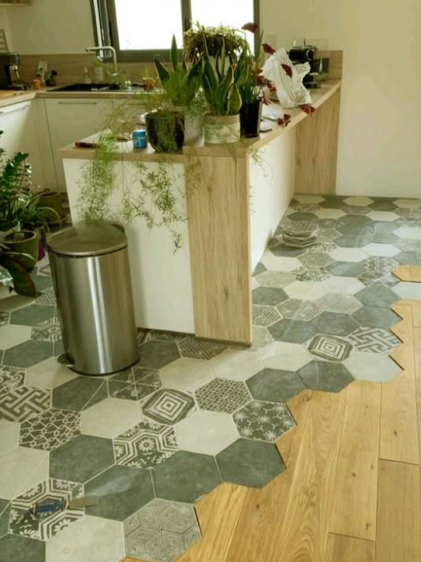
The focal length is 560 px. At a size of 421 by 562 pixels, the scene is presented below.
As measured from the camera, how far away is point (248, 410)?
235 centimetres

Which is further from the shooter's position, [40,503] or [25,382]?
[25,382]

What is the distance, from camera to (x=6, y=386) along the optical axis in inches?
102

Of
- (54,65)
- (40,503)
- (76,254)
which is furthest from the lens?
(54,65)

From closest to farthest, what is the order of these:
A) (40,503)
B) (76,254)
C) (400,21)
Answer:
(40,503), (76,254), (400,21)

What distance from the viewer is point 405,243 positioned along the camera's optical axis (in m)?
3.83

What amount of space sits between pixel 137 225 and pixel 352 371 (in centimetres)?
120

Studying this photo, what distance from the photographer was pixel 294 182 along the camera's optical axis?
191 inches

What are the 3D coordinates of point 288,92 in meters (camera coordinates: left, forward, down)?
(-0.44, 3.13, -1.06)

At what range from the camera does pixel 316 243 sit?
12.7 ft

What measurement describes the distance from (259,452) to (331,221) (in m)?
2.52

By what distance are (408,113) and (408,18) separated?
0.70 m

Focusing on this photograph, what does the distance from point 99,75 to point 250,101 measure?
2901 mm

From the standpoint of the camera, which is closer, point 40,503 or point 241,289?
point 40,503

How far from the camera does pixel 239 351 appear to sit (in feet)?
8.99

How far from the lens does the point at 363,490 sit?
194cm

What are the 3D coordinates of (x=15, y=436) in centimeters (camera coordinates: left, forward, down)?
(77, 228, 61)

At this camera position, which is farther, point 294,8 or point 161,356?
point 294,8

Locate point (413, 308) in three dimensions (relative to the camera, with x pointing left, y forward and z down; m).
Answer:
(-1.10, 3.03, 0.15)

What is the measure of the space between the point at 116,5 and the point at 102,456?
13.2ft

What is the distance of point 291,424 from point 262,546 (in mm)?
577

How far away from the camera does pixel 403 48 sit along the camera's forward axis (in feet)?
13.8

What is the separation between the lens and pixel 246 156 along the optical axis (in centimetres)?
234
